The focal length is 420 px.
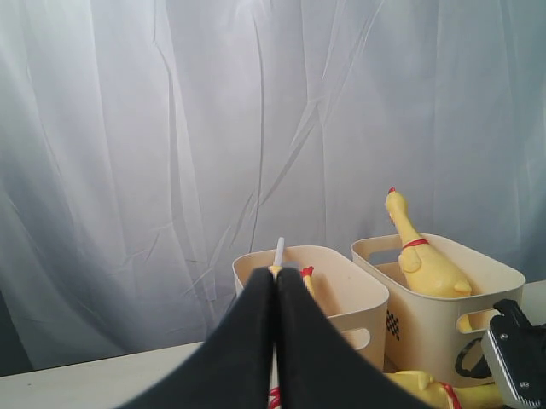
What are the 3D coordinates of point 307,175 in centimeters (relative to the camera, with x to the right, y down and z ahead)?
(7.1, -2.0, 84.0)

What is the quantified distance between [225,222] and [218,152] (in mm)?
141

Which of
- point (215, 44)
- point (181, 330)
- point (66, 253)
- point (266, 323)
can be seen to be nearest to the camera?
point (266, 323)

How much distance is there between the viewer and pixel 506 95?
2.893ft

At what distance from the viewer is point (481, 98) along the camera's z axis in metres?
0.874

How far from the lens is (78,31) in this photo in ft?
2.323

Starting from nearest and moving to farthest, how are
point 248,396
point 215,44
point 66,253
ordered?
point 248,396, point 215,44, point 66,253

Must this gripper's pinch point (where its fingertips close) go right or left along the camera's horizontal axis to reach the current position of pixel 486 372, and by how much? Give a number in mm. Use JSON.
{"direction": "right", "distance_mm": 271}

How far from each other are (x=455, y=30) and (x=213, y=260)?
0.657 m

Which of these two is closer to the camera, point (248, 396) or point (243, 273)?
point (248, 396)

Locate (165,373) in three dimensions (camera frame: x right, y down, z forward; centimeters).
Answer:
(-15.6, 27.7, 62.3)

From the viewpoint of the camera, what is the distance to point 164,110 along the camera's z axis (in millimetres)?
761

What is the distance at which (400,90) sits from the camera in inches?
32.96

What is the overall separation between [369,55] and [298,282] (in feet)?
2.541

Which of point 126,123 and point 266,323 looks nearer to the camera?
point 266,323

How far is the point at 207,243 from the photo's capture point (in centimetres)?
83.4

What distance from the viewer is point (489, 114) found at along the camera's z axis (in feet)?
2.906

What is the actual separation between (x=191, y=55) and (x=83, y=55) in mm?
180

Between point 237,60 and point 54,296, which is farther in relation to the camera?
point 54,296

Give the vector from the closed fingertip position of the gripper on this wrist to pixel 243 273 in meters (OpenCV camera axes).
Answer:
(-0.047, 0.110, 0.550)

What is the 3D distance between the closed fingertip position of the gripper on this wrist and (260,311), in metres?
0.030

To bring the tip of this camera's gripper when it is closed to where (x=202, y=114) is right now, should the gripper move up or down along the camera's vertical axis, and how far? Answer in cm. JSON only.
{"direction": "up", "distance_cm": 16.2}

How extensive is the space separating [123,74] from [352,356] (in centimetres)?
74.8

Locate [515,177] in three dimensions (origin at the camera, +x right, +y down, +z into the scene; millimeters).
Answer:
(536, -16, 934)

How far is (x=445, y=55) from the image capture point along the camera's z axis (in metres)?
0.836

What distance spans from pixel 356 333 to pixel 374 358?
0.042m

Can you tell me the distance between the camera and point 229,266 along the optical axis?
0.853m
